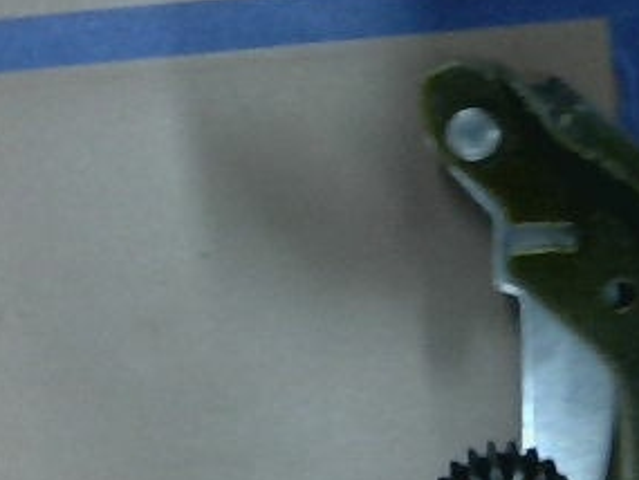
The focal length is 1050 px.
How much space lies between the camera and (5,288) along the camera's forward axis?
0.723ft

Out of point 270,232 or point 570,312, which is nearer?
point 570,312

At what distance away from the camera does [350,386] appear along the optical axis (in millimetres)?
225

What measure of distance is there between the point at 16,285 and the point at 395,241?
7.7 centimetres

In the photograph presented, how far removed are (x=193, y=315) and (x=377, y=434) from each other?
0.154 feet

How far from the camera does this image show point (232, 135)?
20.9cm

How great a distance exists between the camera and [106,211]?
214 millimetres

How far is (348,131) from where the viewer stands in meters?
0.207

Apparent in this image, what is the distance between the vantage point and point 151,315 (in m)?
0.221

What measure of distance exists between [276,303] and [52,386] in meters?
0.050

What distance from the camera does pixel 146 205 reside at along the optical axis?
0.701 feet

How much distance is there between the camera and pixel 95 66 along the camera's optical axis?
205 millimetres

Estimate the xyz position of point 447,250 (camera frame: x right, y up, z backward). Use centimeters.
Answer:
(2.6, -0.2, -21.3)

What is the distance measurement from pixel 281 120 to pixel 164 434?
2.87 inches

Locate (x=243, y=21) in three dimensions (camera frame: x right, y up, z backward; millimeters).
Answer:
(-14, 41, -200)

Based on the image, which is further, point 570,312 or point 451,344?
point 451,344

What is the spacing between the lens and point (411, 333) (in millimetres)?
220

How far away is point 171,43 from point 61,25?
0.067ft

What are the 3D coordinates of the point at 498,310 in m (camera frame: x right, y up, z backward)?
(0.037, -0.015, -0.217)

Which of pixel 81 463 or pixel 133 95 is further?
pixel 81 463

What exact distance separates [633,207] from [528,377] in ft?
0.141
